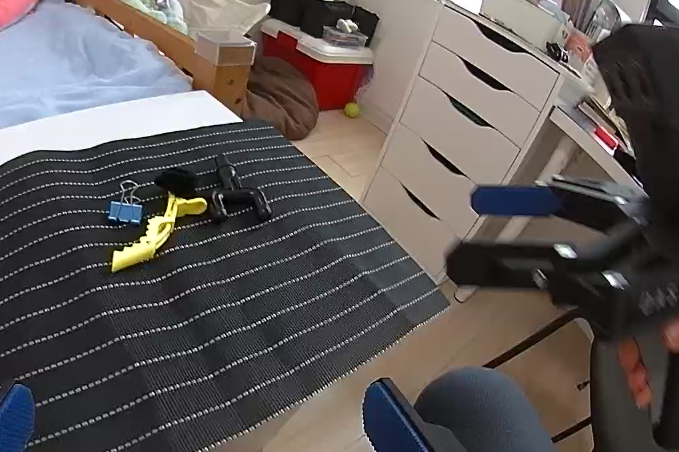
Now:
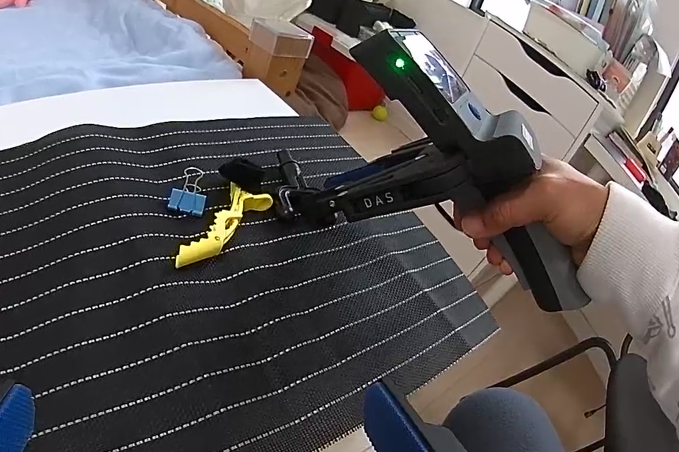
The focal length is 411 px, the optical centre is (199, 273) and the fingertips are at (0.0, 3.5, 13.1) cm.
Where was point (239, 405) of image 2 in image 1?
[170, 389]
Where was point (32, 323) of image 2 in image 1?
out of view
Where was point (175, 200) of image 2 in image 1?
[114, 211]
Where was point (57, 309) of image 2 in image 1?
[10, 316]
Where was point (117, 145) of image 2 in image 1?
[66, 167]
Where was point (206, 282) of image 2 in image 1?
[141, 283]
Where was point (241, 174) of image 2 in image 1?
[175, 182]
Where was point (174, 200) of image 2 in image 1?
[113, 212]
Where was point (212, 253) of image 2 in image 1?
[146, 256]
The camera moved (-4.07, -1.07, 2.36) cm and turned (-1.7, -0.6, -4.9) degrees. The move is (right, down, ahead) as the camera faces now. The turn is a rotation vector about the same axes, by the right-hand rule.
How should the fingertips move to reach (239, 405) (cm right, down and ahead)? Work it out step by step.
Match in image 1: (170, 389)
Lens distortion: small
Corrected for the turn = (170, 389) rotated by (1.7, 0.6, 4.9) degrees = (165, 373)
Parallax in x = 165 − 239 = -74 px
Pixels from centre = 165 − 199 = -34 px
Depth = (focal length × move right − pixels from centre × move ahead) ÷ parallax = (411 × (-4.07) − (-34) × 2.36) ÷ (-74) = (-1672.77 − (-80.24)) ÷ (-74) = -1592.53 ÷ (-74) = 21.5 cm
Right of the camera ≈ 2.2 cm
Down from the camera ≈ 7.1 cm
Offset = (right, down, depth) − fingertips = (2.2, 7.1, 21.5) − (0.0, 3.5, 13.1) = (2.2, 3.6, 8.4) cm
Would closing now pinch that exact spot? no
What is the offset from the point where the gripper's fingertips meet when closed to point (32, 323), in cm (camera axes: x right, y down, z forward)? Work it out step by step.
Match in image 1: out of view, so can't triangulate
Estimated depth ≈ 21.8 cm
Right of the camera ≈ -9.5 cm
Down from the camera ≈ 2.8 cm
Offset = (right, down, depth) − fingertips = (-9.5, 2.8, 21.8) − (0.0, 3.5, 13.1) = (-9.5, -0.7, 8.7) cm
Would closing now pinch that exact spot? no
